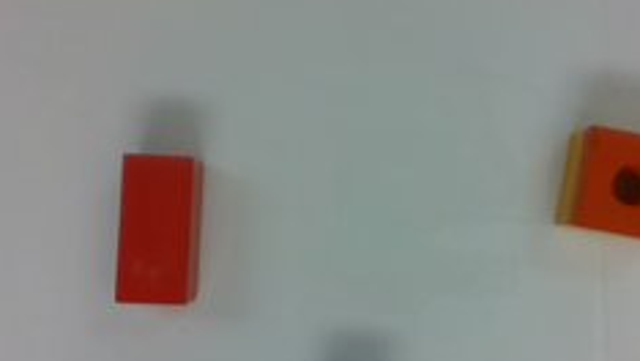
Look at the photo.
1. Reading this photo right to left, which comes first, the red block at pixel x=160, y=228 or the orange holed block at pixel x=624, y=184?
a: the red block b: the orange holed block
b
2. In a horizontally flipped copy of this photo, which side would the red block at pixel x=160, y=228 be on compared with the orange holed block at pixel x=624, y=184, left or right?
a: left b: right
b
